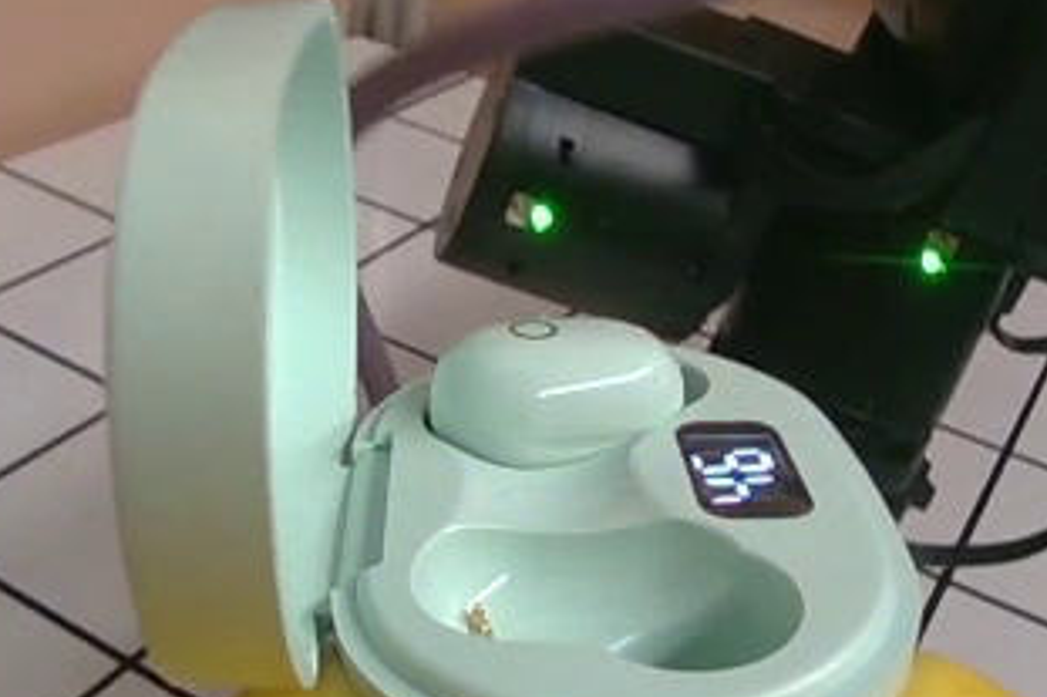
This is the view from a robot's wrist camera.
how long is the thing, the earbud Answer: 21 mm.
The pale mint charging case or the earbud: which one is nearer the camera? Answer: The pale mint charging case.
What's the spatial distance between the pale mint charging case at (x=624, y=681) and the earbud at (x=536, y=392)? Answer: 31 mm.
